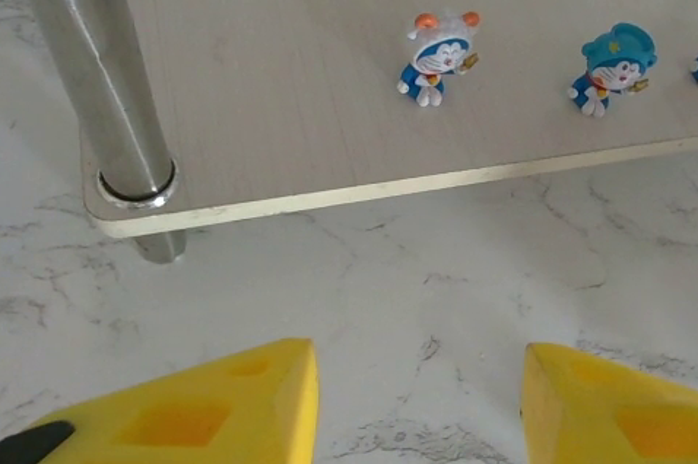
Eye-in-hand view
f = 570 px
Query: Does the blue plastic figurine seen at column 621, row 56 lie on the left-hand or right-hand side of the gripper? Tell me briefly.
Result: Right, I think.
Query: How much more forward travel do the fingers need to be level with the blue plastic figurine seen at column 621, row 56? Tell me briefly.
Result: Approx. 200mm.
